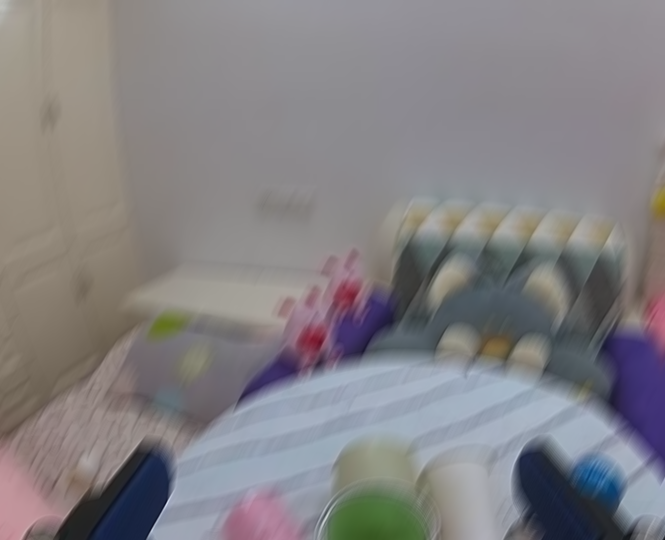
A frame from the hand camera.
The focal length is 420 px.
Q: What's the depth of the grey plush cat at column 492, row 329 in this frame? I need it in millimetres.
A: 944mm
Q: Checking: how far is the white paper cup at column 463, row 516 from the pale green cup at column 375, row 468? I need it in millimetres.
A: 84mm
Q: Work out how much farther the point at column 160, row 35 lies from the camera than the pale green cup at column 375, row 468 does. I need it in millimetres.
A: 1236mm
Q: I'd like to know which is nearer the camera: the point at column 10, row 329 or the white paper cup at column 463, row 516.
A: the white paper cup at column 463, row 516
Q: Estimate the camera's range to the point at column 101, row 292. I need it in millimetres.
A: 1831mm
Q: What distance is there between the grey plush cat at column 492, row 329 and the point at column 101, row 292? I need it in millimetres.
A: 1760mm
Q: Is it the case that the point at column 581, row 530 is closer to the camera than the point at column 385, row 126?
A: yes
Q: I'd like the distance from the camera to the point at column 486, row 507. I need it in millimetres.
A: 280mm
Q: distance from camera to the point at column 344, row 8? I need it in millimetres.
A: 1202mm
